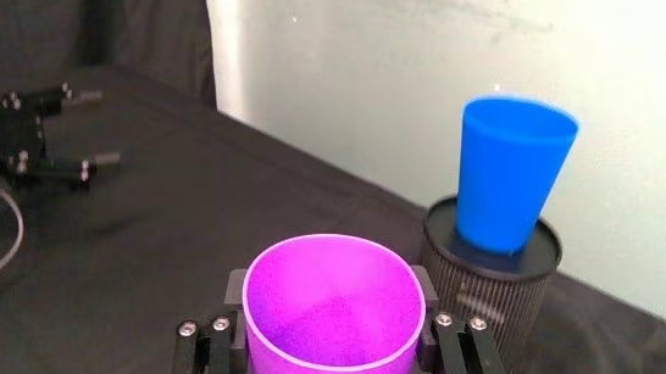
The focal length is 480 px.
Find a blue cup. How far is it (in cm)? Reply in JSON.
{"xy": [516, 140], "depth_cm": 25.4}
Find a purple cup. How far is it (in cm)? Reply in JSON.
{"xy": [334, 305], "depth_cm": 16.5}
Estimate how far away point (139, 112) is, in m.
0.69
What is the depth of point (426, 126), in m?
0.81
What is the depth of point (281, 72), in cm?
101.4
